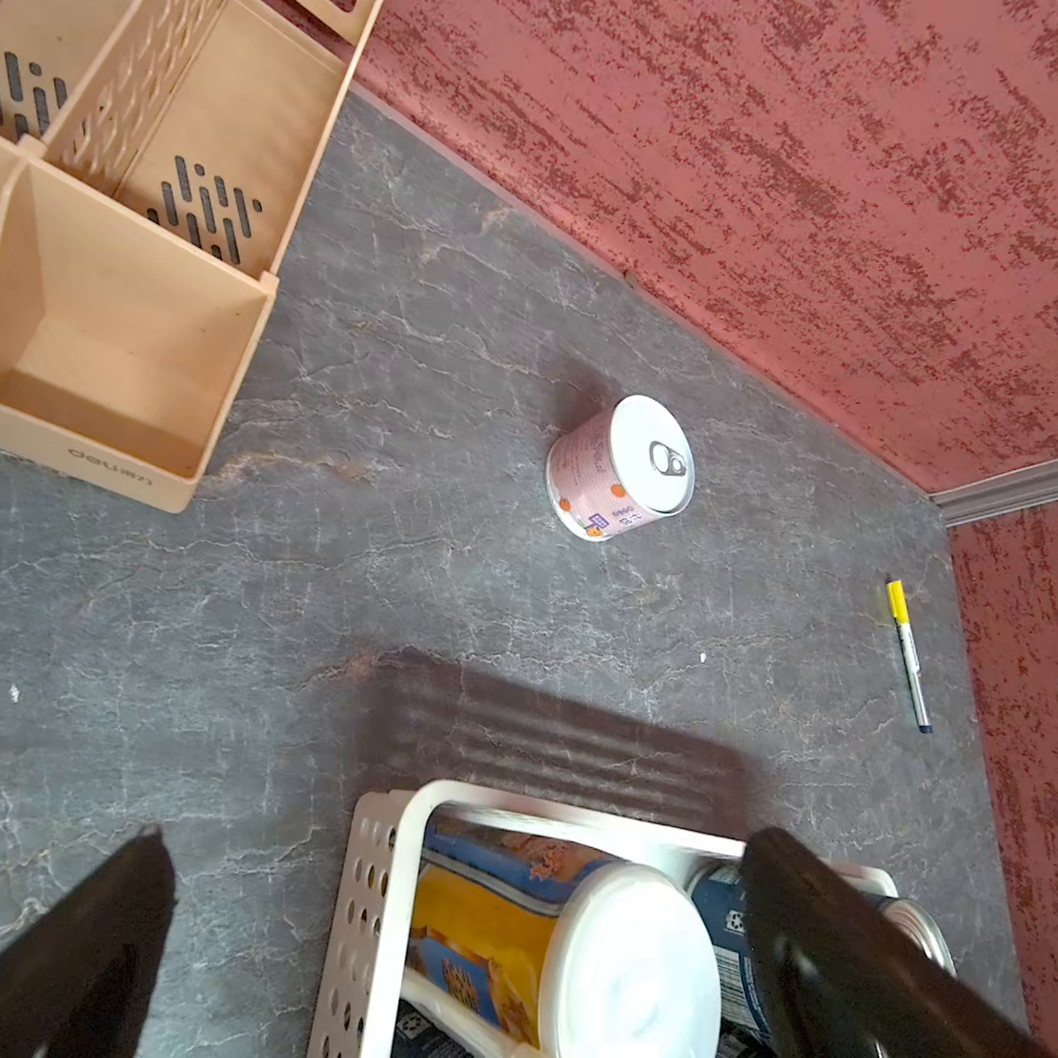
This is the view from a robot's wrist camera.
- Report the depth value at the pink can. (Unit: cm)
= 35.6
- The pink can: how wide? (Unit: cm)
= 6.8
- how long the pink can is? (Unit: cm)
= 9.6
